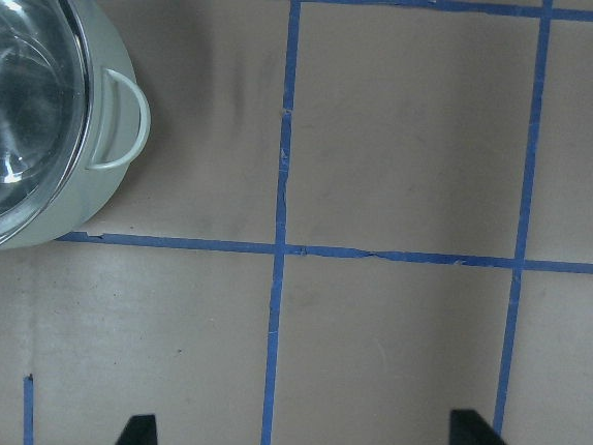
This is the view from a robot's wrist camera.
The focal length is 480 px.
From the tips of the fingers, how far is it to the lid located at [8, 75]? Use centimetres. Reply in plain English.
Distance is 38.3 centimeters.
